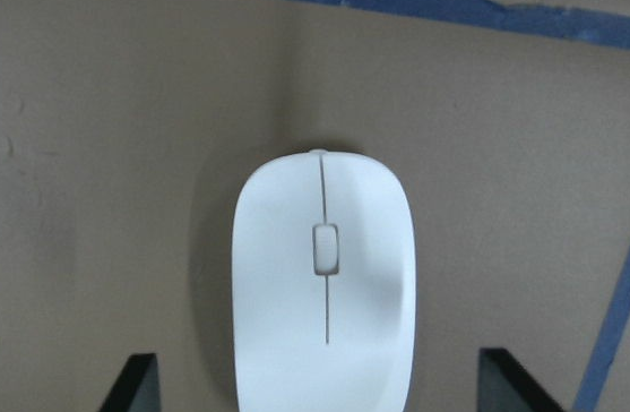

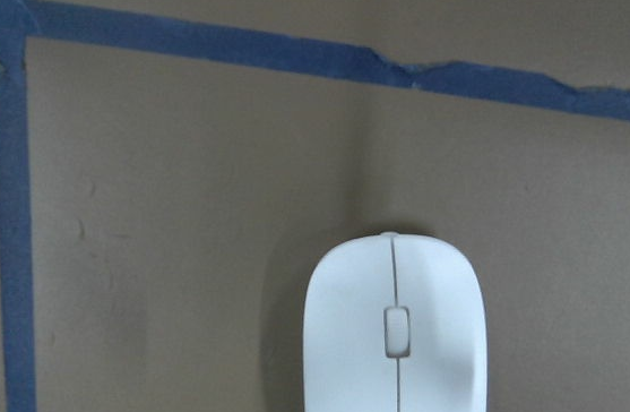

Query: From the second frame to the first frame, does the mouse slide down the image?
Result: no
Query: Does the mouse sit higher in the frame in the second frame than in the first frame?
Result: no
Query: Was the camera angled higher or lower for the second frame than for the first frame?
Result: higher
